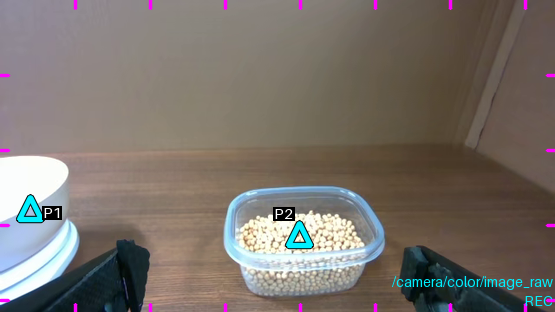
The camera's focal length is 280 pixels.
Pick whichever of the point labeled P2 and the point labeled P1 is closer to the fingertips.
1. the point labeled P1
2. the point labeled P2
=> 2
